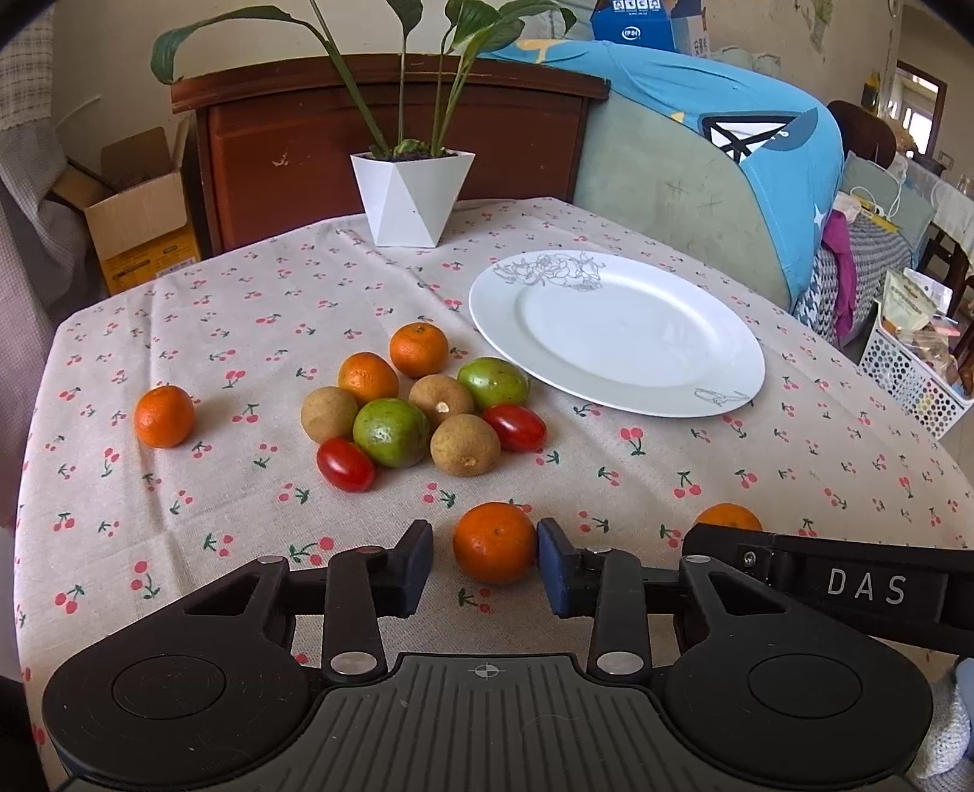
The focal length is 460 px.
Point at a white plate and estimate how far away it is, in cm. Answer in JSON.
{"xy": [620, 334], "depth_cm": 28.6}
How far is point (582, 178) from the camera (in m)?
0.55
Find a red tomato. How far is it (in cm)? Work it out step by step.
Pixel: (522, 432)
Endpoints: (503, 404), (533, 451)
Apparent span = sqrt((533 - 503)**2 + (451 - 404)**2) = 56 px
Real span ~ 2.5 cm
Distance = focal length * real span / apparent span = 460 * 2.5 / 56 = 20.5 cm
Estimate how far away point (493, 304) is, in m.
0.28
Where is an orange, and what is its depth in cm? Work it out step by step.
Pixel: (495, 540)
Endpoints: (494, 502), (494, 584)
Apparent span = 584 - 502 = 82 px
Real span ~ 2.8 cm
Distance = focal length * real span / apparent span = 460 * 2.8 / 82 = 15.7 cm
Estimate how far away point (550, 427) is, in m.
0.22
